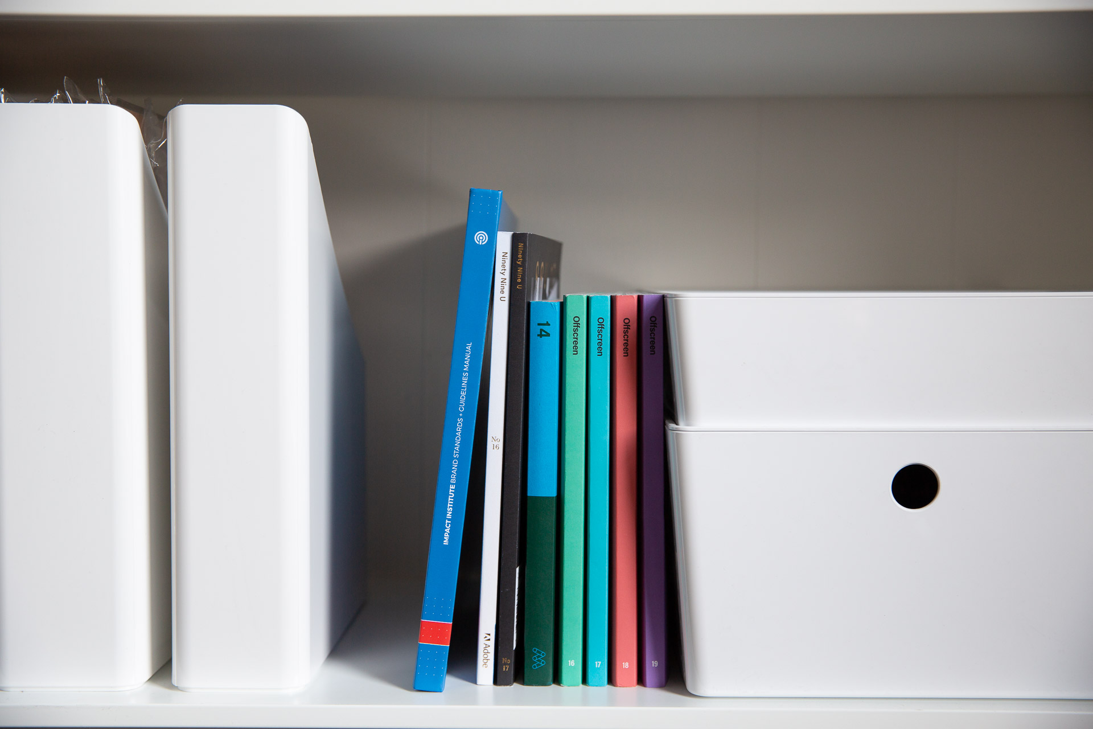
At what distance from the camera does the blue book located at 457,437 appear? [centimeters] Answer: 49.6 cm
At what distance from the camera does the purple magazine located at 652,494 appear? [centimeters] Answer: 51.0 cm
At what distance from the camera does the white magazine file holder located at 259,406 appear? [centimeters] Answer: 46.3 cm
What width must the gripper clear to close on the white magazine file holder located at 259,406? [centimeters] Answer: 9.9 cm
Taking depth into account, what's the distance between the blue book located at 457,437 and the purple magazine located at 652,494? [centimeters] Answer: 12.0 cm
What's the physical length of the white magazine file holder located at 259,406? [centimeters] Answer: 31.1 cm
